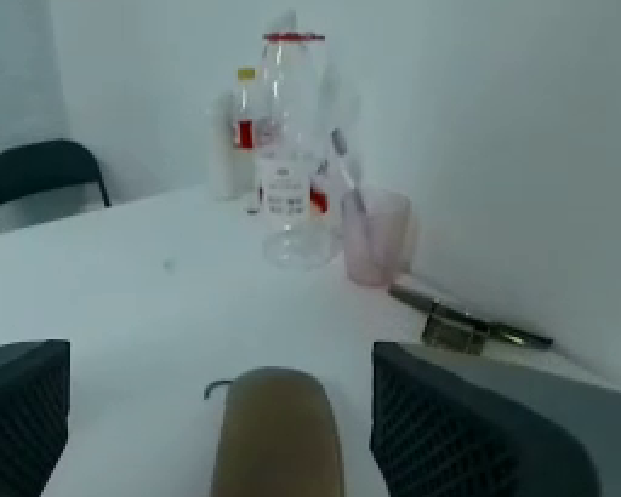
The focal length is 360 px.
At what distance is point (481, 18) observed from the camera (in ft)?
0.890

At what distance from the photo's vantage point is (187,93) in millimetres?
721

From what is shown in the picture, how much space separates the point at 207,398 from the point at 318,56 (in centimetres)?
36.8

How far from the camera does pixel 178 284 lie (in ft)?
1.482

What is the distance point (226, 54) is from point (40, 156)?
1009 mm

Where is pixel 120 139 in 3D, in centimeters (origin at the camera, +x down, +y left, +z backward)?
(-40.8, 72.8, -123.7)

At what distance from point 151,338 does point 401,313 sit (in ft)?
0.879

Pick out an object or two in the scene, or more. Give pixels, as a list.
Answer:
- case (270, 483)

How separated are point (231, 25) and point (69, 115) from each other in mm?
1041

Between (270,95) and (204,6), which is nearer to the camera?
(270,95)

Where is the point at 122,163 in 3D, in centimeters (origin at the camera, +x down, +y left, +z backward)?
(-32.0, 73.8, -129.0)

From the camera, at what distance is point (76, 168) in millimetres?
1171

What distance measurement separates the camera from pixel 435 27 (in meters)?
0.304

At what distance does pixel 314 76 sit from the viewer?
1.291 feet

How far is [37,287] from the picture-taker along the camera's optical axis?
0.418 m

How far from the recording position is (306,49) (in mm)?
369

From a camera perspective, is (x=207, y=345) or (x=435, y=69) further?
(x=207, y=345)

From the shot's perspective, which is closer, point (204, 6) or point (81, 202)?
point (204, 6)
